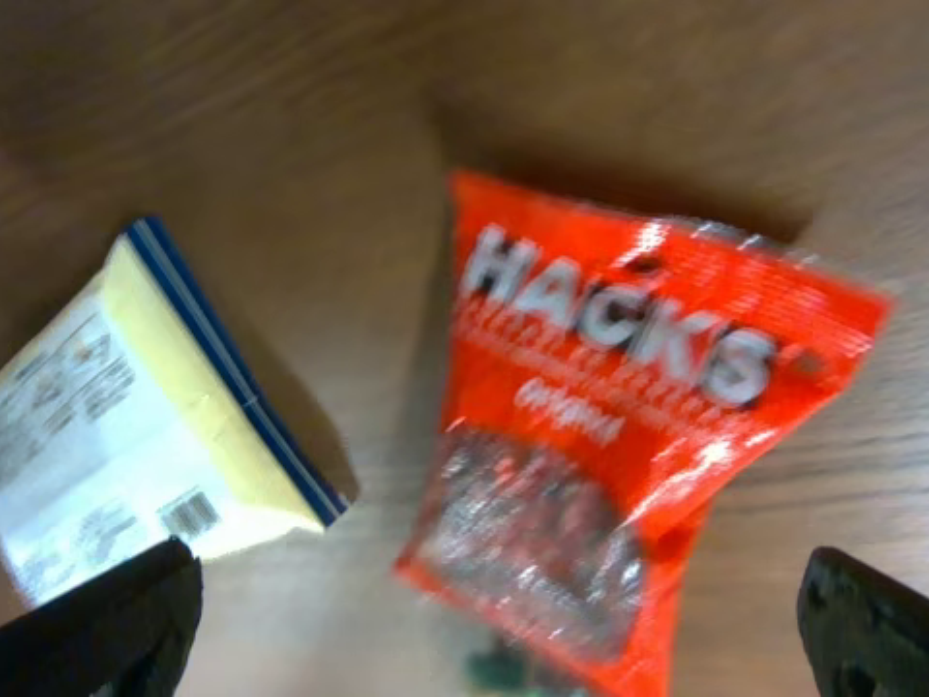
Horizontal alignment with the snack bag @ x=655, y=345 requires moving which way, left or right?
The answer is right.
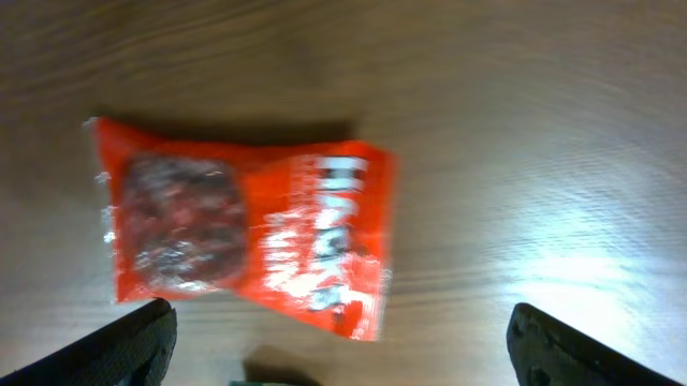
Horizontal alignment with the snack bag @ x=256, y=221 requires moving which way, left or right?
The answer is left.
